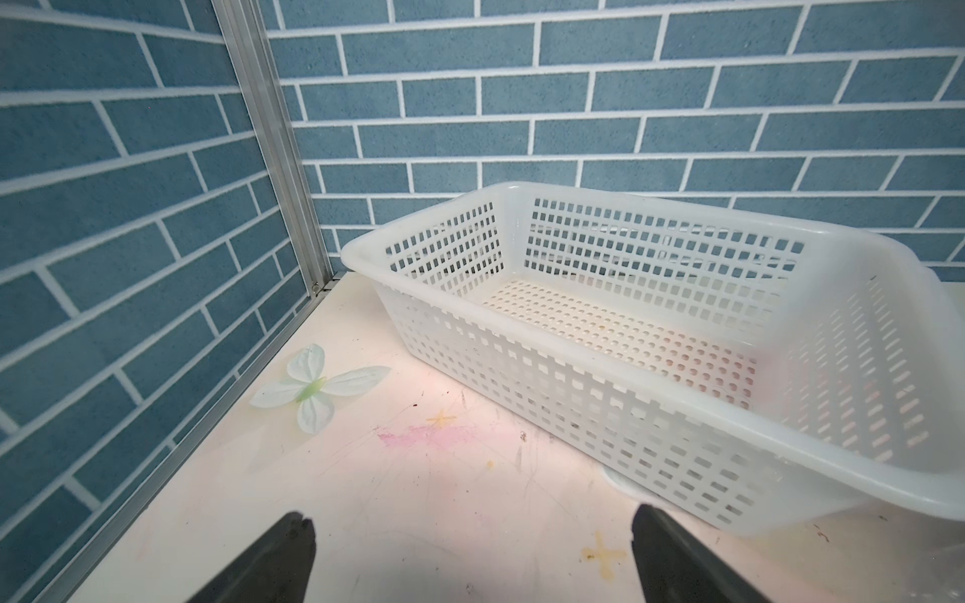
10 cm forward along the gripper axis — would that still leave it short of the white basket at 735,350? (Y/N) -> Y
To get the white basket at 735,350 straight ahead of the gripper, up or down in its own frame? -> down
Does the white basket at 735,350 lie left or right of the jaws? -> right
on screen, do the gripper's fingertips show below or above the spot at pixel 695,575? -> above
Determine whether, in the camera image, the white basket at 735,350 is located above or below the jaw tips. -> above
